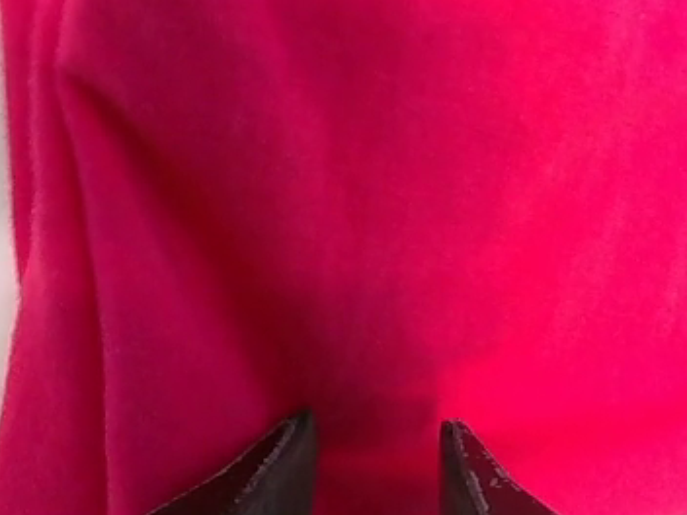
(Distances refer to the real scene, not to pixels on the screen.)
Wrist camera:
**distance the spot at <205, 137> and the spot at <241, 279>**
It comes to 0.026 m.

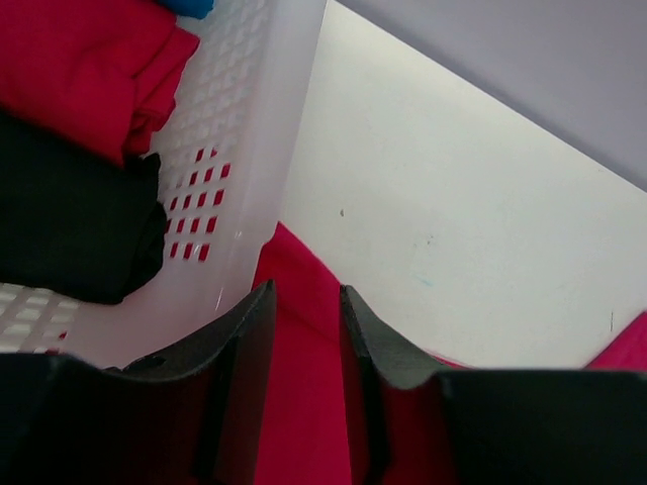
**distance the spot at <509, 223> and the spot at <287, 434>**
It comes to 0.259 m.

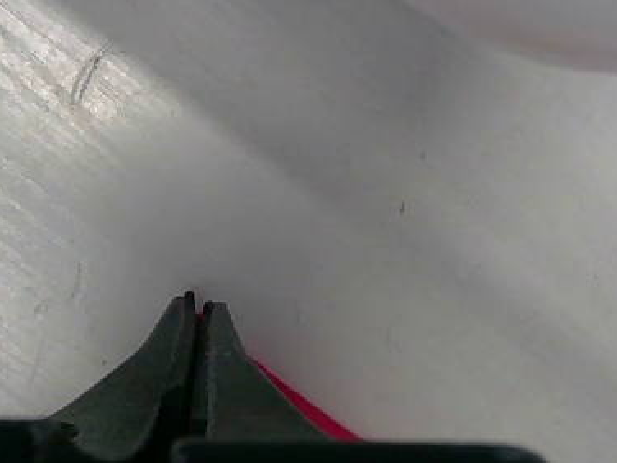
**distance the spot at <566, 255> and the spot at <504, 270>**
It comes to 0.018 m.

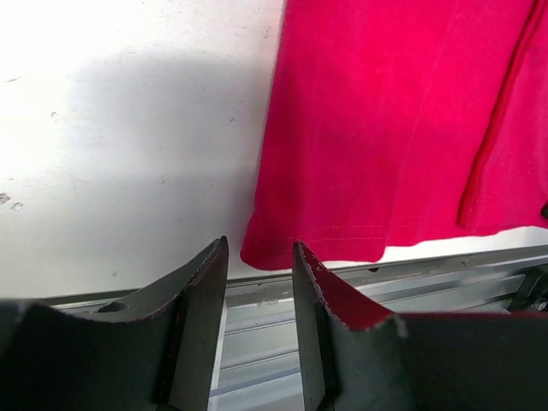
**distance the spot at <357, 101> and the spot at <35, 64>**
It comes to 0.127 m.

